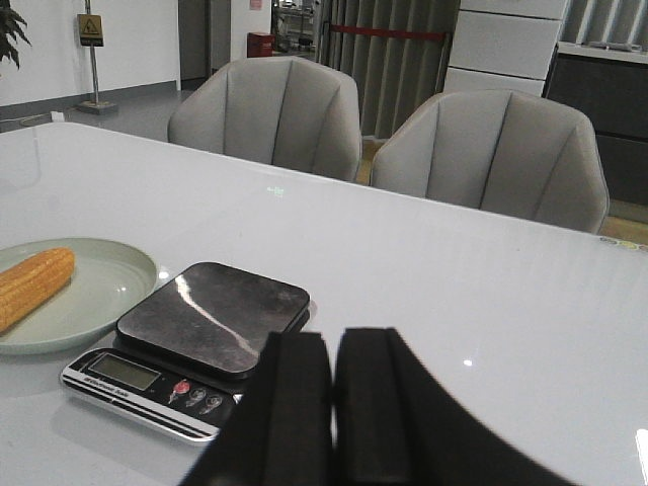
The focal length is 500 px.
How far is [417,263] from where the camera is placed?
670 millimetres

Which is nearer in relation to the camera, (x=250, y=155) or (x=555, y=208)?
(x=555, y=208)

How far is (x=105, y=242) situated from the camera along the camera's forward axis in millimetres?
579

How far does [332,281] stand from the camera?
60.7 cm

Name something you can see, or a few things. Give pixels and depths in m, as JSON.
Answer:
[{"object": "corn", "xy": [30, 285], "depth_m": 0.471}, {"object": "scale", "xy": [208, 322], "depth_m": 0.446}]

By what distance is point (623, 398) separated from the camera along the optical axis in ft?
1.534

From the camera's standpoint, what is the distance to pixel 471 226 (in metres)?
0.807

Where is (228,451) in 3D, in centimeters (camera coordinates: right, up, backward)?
(-1.3, -3.1, -7.1)

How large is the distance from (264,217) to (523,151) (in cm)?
63.6

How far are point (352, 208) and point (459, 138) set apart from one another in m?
0.435

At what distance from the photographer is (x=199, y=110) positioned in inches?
48.21

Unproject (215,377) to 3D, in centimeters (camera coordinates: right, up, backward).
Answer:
(-8.4, -11.6, -39.9)

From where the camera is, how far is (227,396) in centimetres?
38.7

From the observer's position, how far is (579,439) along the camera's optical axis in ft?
1.367

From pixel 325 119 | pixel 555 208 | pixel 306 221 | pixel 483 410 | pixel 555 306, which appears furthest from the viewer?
pixel 325 119

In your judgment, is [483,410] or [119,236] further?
[119,236]

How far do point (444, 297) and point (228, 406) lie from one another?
0.317m

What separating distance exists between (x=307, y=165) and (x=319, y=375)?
1.153 metres
